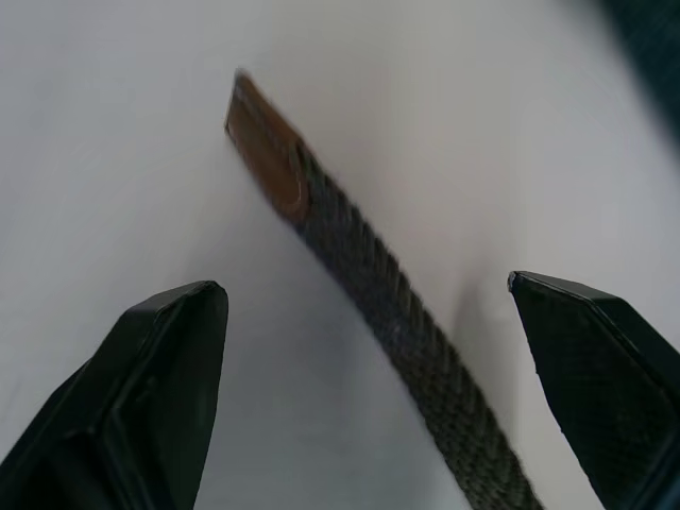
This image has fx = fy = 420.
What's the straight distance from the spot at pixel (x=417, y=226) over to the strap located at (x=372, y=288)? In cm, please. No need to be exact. roughly 3 cm
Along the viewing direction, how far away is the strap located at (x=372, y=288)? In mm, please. roughly 104 mm
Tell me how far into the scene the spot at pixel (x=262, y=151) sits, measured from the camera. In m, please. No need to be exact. roughly 0.11 m
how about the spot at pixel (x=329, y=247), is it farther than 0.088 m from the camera yes
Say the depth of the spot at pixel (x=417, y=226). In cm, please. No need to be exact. roughly 12 cm
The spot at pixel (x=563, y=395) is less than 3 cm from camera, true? no
